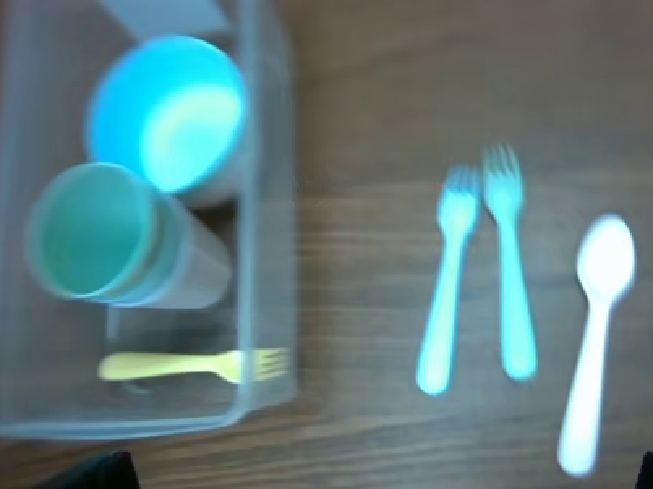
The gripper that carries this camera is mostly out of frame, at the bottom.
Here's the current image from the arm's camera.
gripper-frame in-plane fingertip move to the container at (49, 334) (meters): left 0.233, down 0.110
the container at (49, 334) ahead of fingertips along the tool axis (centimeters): 24.7
